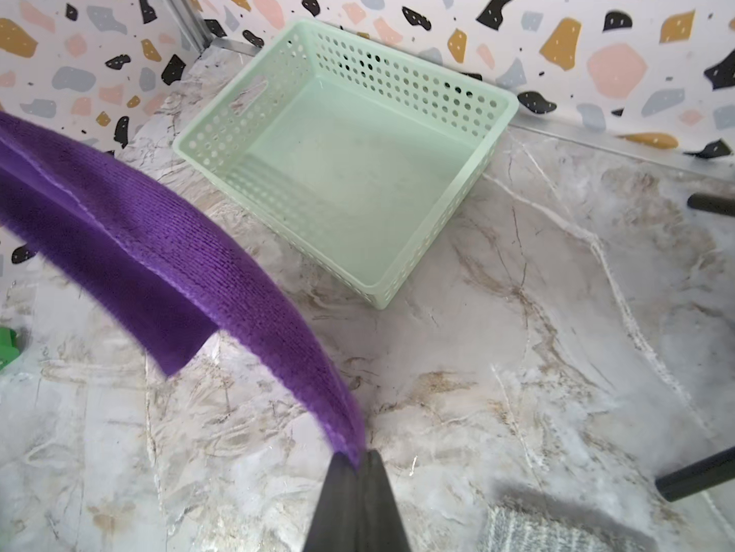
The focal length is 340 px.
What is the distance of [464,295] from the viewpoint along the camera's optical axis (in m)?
0.377

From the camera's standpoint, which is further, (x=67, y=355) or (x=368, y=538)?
(x=67, y=355)

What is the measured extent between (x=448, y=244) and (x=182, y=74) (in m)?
0.637

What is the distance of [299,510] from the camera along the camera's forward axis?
1.075 feet

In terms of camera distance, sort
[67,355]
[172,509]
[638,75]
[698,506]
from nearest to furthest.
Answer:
[698,506], [172,509], [638,75], [67,355]

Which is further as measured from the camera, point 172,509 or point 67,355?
point 67,355

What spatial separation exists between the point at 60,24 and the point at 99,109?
0.114 metres

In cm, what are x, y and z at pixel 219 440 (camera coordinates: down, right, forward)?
(16.4, -16.0, 36.4)

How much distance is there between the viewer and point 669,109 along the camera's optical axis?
38.6cm

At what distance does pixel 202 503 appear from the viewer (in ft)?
1.127

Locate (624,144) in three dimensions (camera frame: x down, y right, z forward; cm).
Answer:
(-14.7, 30.6, 41.7)

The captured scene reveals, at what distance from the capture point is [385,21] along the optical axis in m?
0.469

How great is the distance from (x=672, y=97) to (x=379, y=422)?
17.56 inches

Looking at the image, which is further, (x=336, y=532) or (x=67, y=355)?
(x=67, y=355)

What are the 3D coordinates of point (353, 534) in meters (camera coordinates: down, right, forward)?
(0.047, -0.003, 0.067)

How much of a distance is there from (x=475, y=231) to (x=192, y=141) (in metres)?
0.373

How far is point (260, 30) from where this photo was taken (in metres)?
0.591

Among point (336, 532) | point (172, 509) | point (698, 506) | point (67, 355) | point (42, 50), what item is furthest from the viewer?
point (42, 50)

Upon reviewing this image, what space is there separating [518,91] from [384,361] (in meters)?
0.370

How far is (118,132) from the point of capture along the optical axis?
24.09 inches

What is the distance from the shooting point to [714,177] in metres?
0.384

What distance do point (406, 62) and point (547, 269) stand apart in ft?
0.927

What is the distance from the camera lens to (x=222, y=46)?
2.077 ft
